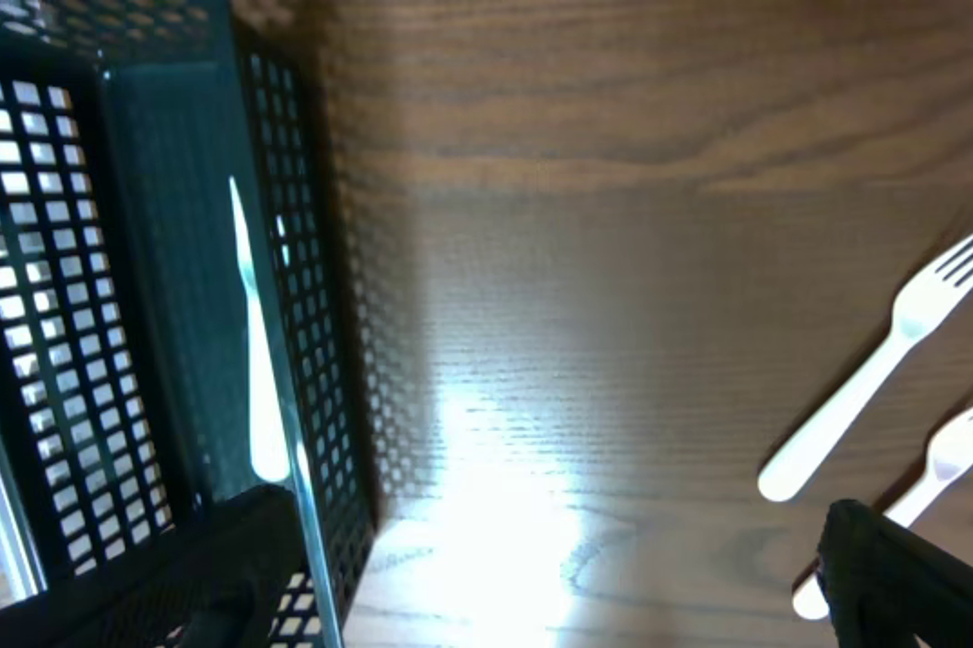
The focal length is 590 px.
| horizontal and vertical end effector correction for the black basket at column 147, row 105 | 20cm to the left; 5cm up |
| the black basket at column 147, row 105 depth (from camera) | 28cm |
